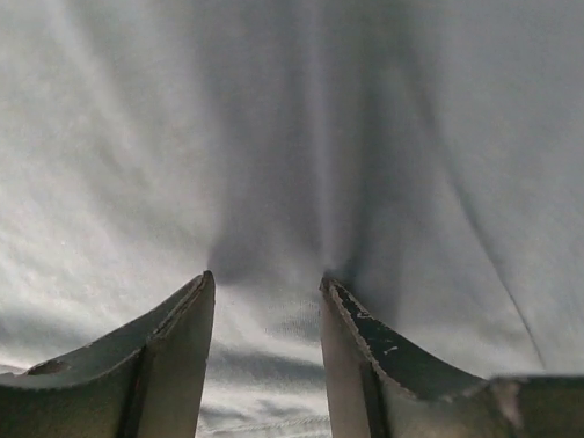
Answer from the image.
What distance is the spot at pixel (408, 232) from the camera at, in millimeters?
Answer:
The camera is 134 mm from the spot at pixel (408, 232).
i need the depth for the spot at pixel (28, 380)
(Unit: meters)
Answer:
Maybe 0.059 m.
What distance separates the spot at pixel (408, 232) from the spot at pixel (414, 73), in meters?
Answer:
My estimate is 0.046 m.
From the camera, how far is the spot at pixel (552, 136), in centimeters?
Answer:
It's roughly 11.1 cm from the lens.
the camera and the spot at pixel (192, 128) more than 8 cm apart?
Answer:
yes
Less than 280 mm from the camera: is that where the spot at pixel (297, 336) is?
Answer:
yes
